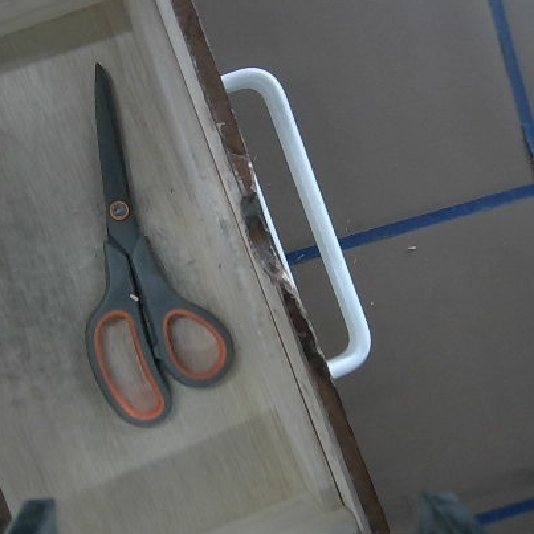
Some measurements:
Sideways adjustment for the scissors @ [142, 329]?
Left by 3.8 centimetres.
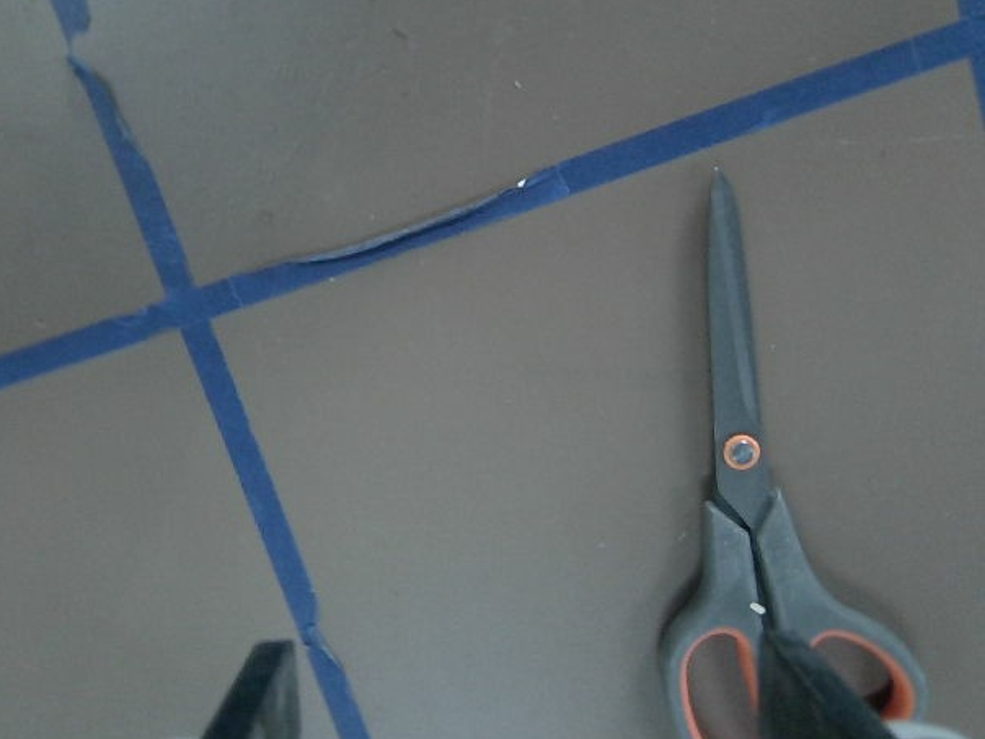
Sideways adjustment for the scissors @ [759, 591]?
Right by 7.7 centimetres.
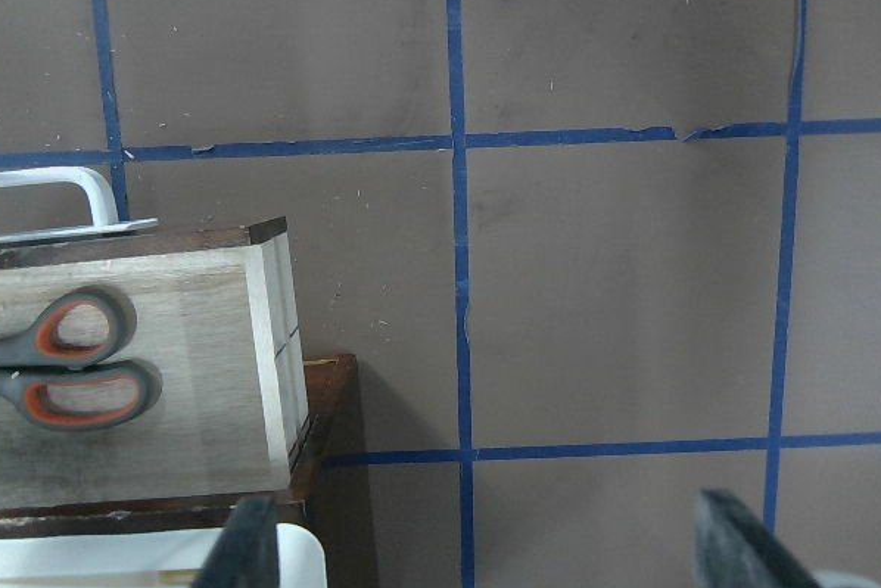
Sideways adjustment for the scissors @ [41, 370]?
Left by 21.8 centimetres.
